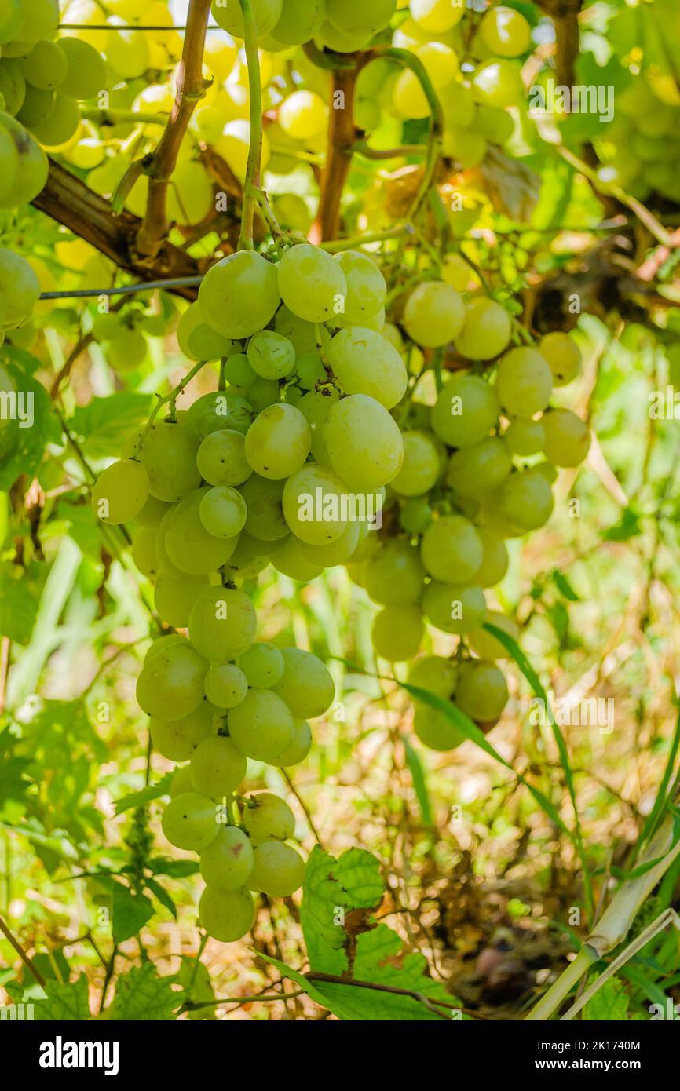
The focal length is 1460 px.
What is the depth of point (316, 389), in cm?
36.5
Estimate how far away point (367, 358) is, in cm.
36.4
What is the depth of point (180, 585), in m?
0.392
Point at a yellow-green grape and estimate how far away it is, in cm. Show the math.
Pixel: (363, 443)
Endpoints: (360, 394), (364, 489)
Size in pixels = √((364 − 360)² + (489 − 394)²) = 95 px
True size ≈ 2.3 cm
Depth = focal length × true size / size in pixels = 1460 × 2.3 / 95 = 35.3 cm
